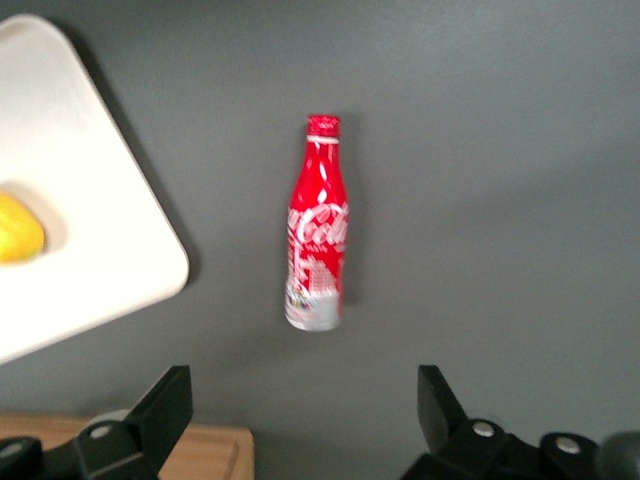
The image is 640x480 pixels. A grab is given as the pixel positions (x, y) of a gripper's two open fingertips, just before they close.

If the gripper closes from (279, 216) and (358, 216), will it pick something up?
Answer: Yes

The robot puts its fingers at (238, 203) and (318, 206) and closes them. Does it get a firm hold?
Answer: No

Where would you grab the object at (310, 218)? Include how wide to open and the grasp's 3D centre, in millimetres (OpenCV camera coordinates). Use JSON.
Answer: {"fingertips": [[278, 221], [357, 225]], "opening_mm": 72, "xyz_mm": [-6, -15, 352]}

